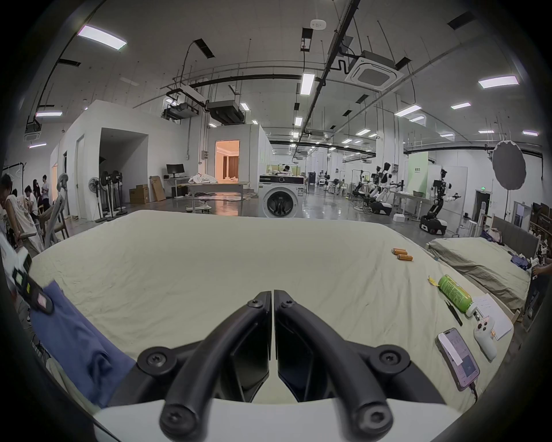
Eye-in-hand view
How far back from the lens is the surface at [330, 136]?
Roughly 304.0 in.
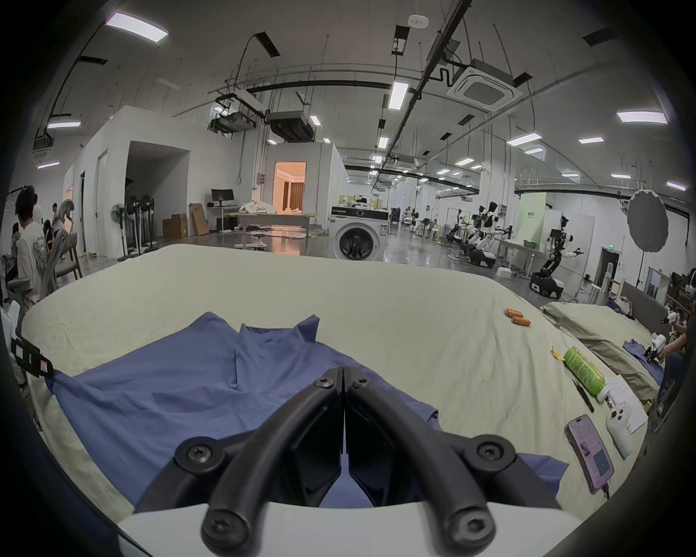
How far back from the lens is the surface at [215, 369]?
Roughly 10.6 in.
